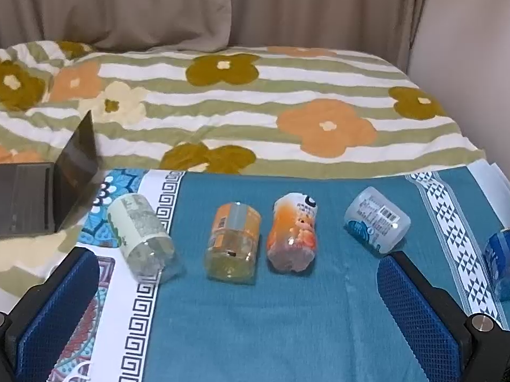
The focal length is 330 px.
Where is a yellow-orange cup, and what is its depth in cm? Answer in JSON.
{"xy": [233, 242], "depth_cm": 35.7}
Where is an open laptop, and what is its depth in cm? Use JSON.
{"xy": [39, 188], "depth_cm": 75.0}
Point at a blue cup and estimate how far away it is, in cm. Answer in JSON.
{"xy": [508, 264], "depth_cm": 31.5}
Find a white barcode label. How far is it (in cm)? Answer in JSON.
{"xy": [377, 220], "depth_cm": 38.6}
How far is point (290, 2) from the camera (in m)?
1.38
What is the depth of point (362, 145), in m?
0.88
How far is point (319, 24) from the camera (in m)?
1.46
